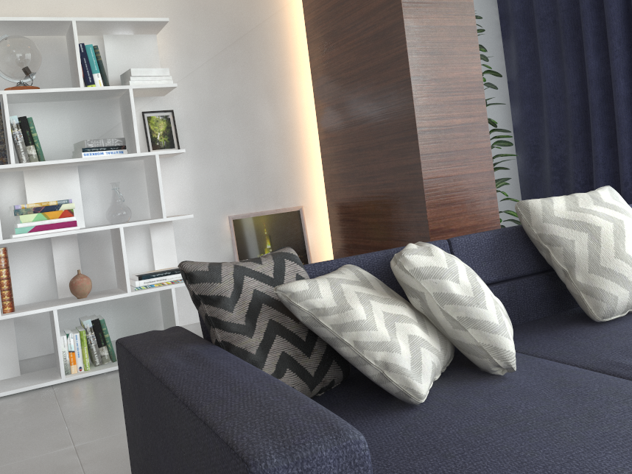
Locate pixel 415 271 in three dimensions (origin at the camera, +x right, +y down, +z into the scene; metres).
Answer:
(0.25, 0.09, 1.62)

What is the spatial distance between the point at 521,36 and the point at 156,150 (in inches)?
106

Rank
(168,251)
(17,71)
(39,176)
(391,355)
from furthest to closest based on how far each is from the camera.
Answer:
(168,251) > (39,176) > (17,71) > (391,355)

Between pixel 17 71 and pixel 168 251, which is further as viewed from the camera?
pixel 168 251

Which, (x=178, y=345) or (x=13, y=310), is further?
(x=13, y=310)

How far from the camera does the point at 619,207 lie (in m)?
2.16

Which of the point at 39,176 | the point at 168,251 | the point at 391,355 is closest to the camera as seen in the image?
the point at 391,355

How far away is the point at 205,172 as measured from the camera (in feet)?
12.7

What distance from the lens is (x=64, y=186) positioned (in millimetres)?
3497

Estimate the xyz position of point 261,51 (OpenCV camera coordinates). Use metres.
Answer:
(-0.34, -1.17, 4.02)

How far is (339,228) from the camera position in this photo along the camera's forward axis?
13.1 feet

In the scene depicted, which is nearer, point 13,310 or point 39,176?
point 13,310

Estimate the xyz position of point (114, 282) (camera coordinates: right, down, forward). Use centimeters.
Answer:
(-112, 25, 366)

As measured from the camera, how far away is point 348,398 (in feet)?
5.21

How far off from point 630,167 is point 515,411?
122 inches

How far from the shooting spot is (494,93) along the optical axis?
15.5ft

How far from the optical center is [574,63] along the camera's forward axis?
13.8 feet

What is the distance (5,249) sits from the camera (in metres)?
3.19

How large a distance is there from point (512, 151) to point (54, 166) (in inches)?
125

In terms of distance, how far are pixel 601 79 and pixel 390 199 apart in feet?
5.69

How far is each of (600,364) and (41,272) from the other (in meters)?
2.85

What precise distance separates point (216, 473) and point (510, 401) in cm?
71

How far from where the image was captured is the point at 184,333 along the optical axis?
1648 millimetres
